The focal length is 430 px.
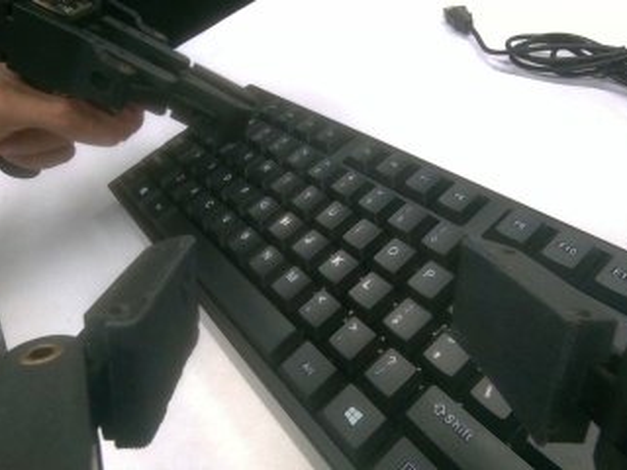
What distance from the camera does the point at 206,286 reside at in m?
0.198

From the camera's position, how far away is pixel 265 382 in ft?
0.534

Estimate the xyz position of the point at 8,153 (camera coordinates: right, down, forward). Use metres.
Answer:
(-0.172, -0.046, 0.229)

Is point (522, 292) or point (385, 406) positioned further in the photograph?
point (385, 406)

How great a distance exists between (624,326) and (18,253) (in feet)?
1.084

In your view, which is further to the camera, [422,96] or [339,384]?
[422,96]

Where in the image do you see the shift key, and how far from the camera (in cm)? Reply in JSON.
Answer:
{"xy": [449, 423], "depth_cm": 13.4}

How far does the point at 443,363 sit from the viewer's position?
0.478 feet

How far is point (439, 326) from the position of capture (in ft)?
0.517

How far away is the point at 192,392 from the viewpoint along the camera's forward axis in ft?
0.597

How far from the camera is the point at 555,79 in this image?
267 mm

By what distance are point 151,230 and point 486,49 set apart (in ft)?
0.817

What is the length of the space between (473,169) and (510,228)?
0.068 meters

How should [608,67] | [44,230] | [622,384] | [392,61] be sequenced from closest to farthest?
[622,384]
[608,67]
[44,230]
[392,61]

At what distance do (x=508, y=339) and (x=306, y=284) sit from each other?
10.5 cm

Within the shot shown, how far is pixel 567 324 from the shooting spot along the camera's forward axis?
69 millimetres

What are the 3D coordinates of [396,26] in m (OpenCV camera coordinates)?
(0.070, -0.176, 0.363)

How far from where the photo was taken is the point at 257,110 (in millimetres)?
289
